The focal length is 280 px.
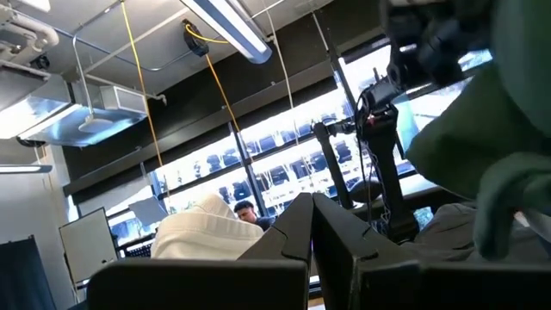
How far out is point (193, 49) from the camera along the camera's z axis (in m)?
2.96

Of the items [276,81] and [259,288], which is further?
[276,81]

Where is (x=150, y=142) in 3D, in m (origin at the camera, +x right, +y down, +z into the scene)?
(-1.709, -0.207, 3.711)

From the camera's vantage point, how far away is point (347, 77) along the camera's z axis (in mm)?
3128

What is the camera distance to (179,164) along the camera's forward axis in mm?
3693

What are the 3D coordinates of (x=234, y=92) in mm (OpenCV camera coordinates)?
(-531, -801, 3411)

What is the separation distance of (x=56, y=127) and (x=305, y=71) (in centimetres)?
295.7

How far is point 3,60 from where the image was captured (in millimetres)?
2183

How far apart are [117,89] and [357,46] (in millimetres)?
2768

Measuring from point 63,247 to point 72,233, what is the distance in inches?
12.10

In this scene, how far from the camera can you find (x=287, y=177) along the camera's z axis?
3.39 meters

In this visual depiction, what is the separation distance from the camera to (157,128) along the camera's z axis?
12.053 feet

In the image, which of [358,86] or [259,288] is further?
[358,86]

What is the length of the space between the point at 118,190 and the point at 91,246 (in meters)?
0.78

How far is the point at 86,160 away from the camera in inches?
155.55

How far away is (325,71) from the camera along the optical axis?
10.323 feet

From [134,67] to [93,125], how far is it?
0.86 m

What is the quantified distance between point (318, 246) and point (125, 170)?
432.3 cm

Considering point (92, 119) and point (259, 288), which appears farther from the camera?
point (92, 119)

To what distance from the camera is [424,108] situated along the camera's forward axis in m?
2.95

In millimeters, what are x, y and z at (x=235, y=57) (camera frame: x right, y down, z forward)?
(-522, -1236, 3409)
